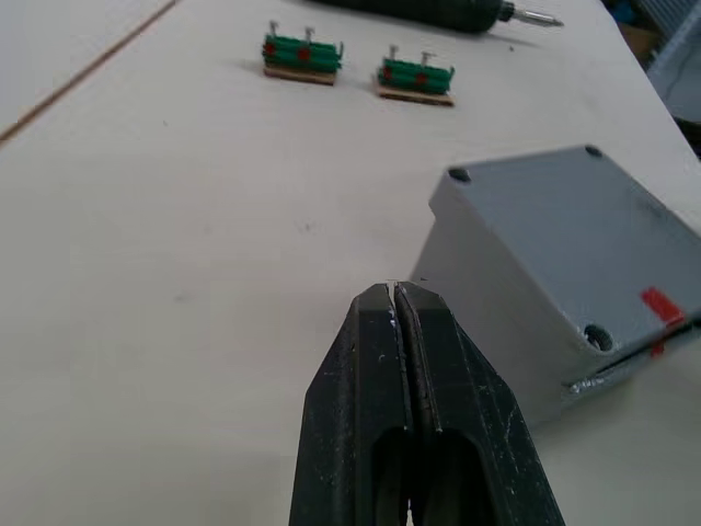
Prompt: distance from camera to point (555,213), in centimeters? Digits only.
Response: 13.2

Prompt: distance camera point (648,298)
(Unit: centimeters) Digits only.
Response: 11.7

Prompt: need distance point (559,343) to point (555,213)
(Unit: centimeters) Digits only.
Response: 4.4

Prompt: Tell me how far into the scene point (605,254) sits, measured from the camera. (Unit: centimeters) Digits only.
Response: 12.4

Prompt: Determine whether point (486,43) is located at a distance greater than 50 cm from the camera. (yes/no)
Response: No.

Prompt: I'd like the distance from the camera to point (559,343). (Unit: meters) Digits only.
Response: 0.110

